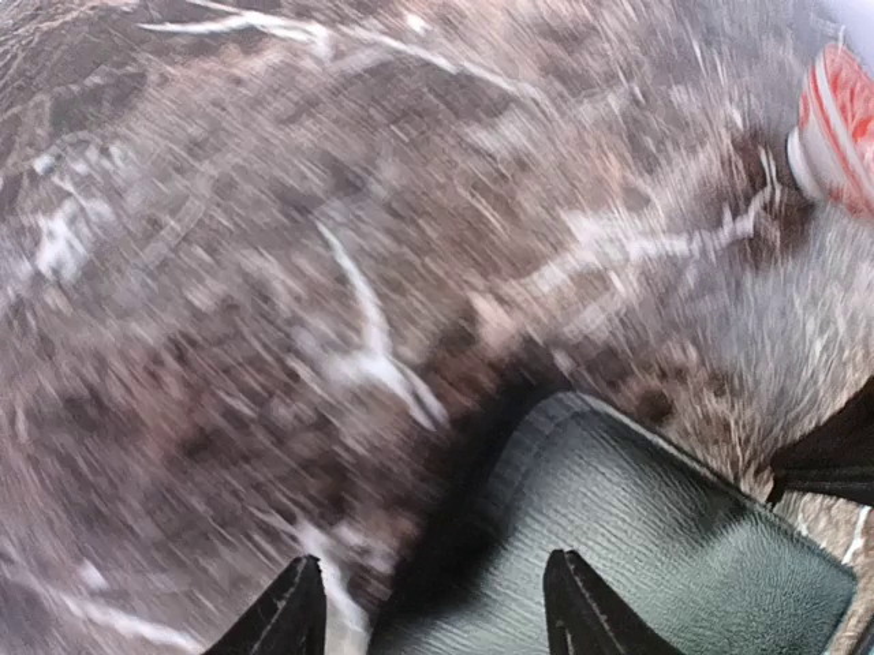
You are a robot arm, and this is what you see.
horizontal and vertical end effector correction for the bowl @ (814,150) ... 0.207 m to the right; 0.102 m up
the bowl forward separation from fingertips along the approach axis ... 0.141 m
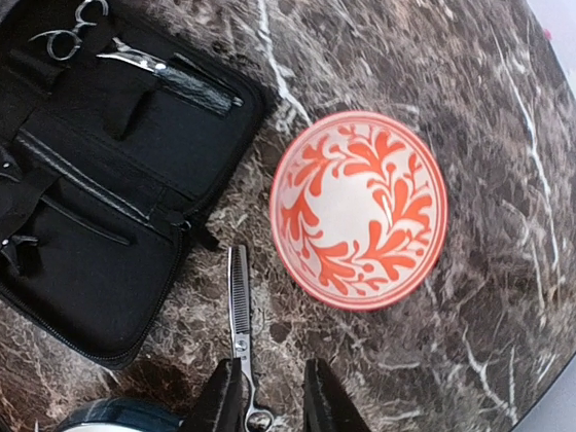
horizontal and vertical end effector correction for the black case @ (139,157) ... 0.088 m to the left; 0.014 m up
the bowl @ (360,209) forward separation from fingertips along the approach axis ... 0.150 m
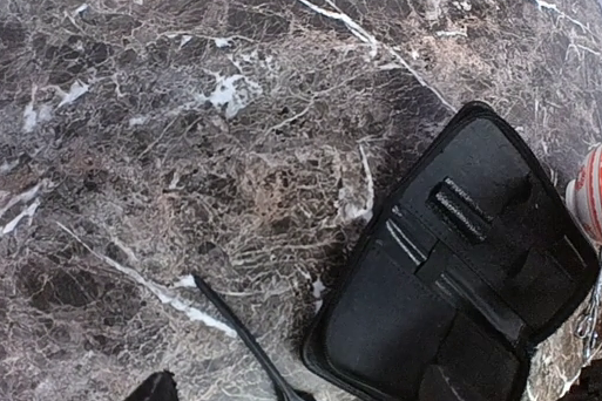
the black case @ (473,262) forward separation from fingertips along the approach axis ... 0.153 m
